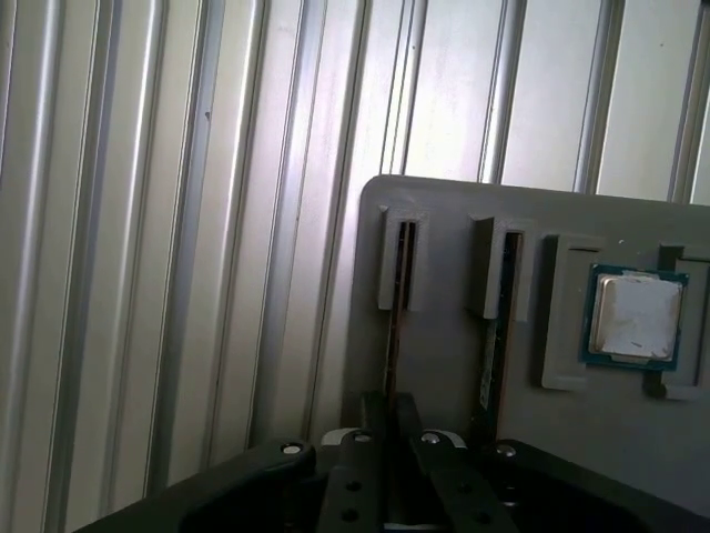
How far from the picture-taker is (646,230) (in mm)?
167

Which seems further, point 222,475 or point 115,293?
point 115,293

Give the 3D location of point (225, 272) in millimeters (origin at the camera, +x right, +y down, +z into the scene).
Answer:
(-51, 1, 173)

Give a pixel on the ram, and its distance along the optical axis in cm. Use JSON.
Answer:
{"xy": [392, 344], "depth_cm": 16.4}

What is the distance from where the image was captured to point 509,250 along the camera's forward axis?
0.155m

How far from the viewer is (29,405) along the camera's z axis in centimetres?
17.5

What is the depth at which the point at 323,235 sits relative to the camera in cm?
17.3

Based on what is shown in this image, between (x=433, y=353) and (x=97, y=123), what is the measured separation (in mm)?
159

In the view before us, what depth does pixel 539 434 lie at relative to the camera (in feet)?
0.565

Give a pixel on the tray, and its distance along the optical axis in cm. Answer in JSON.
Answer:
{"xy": [443, 355], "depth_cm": 17.0}

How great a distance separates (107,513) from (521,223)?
0.202m

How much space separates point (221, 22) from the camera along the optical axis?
0.556 ft

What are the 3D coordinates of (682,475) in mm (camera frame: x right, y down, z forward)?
(131, 82, 174)

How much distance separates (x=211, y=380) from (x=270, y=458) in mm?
85

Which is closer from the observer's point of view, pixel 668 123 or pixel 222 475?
pixel 222 475

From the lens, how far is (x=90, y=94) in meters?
0.169

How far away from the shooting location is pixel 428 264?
16.7cm

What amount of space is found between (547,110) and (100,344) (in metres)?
0.201
